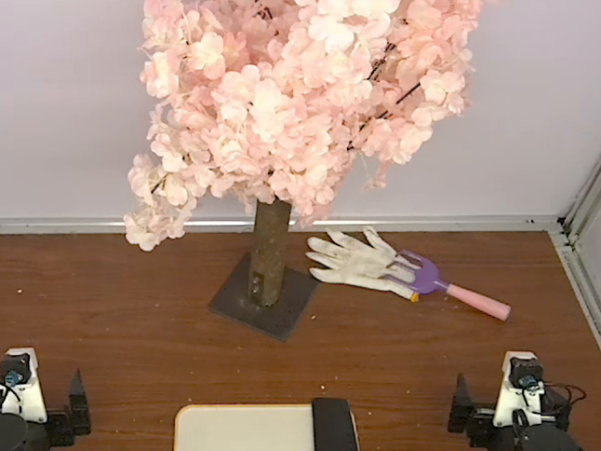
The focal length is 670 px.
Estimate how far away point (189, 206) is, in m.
0.777
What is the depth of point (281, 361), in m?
1.059
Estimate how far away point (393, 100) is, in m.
0.772
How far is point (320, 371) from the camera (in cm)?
105.0
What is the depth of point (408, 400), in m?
1.011
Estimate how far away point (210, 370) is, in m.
1.051
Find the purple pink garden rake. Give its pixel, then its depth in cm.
(428, 280), 113.6 cm
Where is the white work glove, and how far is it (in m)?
(336, 255), 1.187 m
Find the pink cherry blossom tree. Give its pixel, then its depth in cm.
(285, 61), 61.7 cm
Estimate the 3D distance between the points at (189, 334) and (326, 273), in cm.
26.3
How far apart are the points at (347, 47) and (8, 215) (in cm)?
92.1
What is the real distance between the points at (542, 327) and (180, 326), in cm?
59.0
